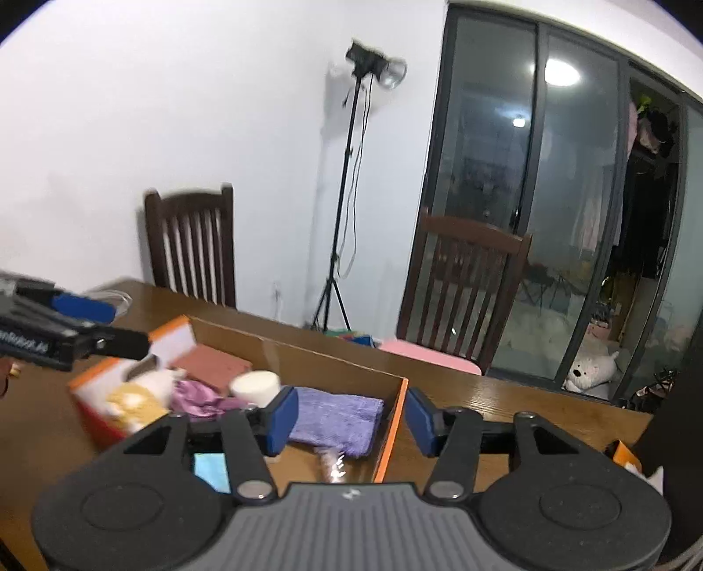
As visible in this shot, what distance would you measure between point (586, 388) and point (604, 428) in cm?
187.9

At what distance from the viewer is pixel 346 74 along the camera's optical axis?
1.461 m

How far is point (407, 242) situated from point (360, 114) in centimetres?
76.4

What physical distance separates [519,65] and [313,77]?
3.882 feet

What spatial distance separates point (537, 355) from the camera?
1906mm

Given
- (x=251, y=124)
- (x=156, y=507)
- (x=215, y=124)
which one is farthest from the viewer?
(x=251, y=124)

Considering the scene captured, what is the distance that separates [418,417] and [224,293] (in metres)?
1.128

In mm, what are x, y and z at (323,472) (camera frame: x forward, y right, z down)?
(310, -30, 160)

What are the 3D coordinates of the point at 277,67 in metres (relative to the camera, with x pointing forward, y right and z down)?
(1.048, -0.314, -1.049)

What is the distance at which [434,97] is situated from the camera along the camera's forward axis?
1.434 meters

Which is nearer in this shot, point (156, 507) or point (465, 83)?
point (156, 507)

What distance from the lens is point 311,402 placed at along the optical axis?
365 mm

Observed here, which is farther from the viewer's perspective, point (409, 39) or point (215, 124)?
point (409, 39)

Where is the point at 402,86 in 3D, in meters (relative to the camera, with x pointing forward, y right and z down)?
(1.440, 0.273, -1.255)

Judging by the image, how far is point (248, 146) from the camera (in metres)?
1.095

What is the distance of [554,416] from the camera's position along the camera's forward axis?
438mm

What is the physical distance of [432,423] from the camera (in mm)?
96

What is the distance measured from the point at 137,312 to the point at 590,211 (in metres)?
2.115

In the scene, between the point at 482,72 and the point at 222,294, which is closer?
the point at 222,294

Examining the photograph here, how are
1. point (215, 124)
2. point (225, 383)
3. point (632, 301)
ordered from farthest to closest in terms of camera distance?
point (632, 301)
point (215, 124)
point (225, 383)

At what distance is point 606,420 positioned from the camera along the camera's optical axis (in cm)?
42.4

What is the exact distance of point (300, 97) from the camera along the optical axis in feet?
4.295

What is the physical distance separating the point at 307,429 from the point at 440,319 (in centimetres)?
91.9
